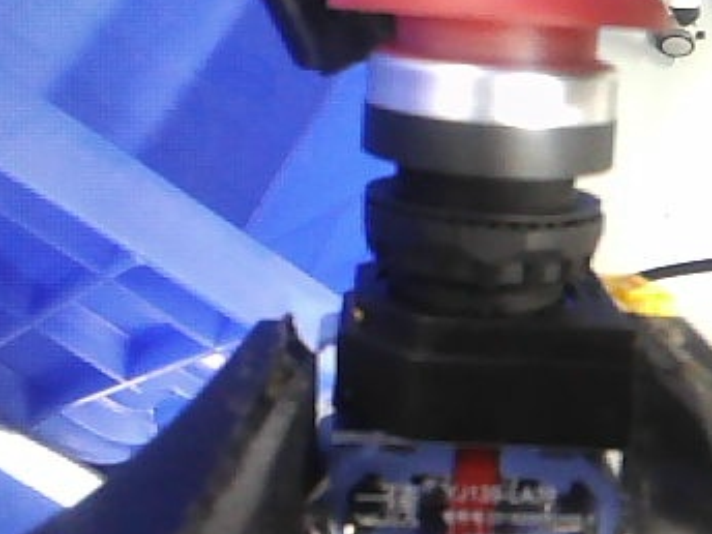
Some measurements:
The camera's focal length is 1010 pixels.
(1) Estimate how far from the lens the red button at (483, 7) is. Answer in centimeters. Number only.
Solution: 9.3
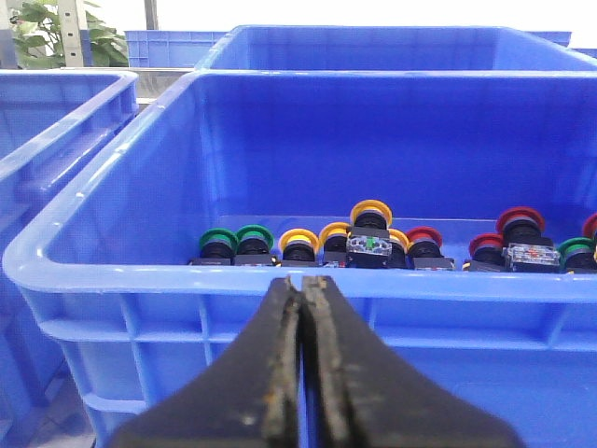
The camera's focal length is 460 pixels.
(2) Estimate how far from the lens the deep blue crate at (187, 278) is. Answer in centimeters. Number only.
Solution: 16.9
